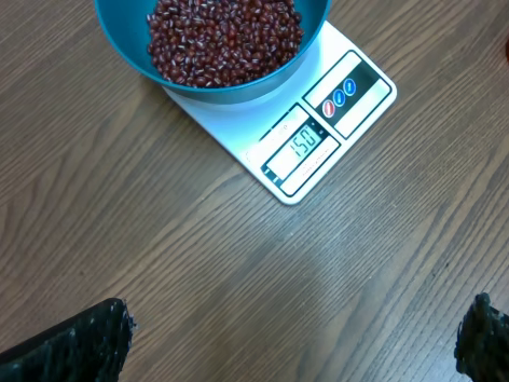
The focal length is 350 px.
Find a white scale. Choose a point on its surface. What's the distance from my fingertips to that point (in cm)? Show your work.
Where the fingertips would meet: pixel (297, 319), depth ≈ 9.5 cm
White scale: pixel (289, 131), depth ≈ 31.3 cm
Forward = object depth − fingertip depth = 31.3 − 9.5 = 21.8 cm
Right of the fingertips ≈ -0.9 cm
Down from the fingertips ≈ -9.1 cm
Distance = √(forward² + right² + down²) = √(21.8² + (-0.9)² + (-9.1)²) = 23.6 cm
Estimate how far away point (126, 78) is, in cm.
34.0
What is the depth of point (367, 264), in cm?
31.7
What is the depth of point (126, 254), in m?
0.314
